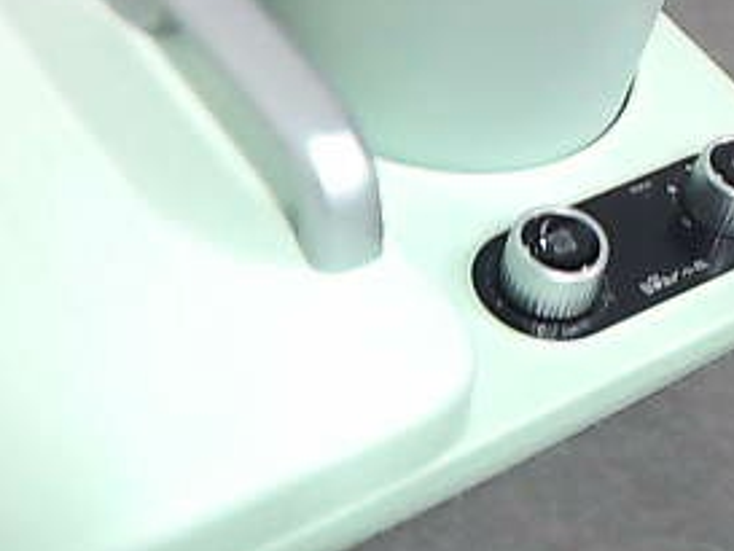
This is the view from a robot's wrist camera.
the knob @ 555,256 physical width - 3.4 cm
